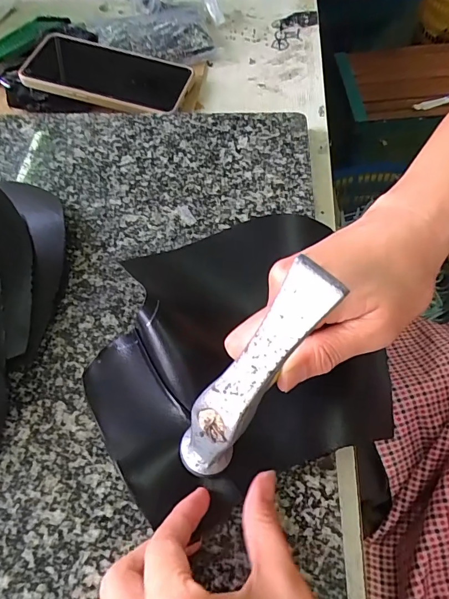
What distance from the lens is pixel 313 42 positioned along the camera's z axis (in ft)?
1.490

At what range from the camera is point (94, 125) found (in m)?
0.378

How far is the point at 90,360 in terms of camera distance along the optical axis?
268 millimetres

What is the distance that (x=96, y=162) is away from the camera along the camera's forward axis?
0.354 metres

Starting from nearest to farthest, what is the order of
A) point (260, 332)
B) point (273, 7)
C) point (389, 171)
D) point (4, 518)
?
point (260, 332)
point (4, 518)
point (273, 7)
point (389, 171)

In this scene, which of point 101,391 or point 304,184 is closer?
point 101,391

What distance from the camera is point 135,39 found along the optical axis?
43.5 centimetres

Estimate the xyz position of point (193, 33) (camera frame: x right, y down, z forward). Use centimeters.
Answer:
(-3.4, -28.9, 43.6)

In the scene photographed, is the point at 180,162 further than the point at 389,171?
No

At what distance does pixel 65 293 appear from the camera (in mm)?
293

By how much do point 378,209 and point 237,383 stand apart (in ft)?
0.472

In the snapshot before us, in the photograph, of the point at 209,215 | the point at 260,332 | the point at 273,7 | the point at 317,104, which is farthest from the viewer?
the point at 273,7

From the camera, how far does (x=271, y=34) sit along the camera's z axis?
468mm

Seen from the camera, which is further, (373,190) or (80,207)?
(373,190)

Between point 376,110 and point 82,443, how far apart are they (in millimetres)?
854

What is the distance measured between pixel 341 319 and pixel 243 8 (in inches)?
18.44

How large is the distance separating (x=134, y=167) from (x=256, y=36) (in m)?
0.252

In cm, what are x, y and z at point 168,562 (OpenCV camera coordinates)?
(-2.3, 10.8, 16.5)

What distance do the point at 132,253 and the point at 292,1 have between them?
41.5cm

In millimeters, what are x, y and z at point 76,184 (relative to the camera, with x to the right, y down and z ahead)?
(-126, -98, 343)

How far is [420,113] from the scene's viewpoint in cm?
82.4

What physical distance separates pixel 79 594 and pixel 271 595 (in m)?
0.107

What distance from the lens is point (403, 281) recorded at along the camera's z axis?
0.690 feet
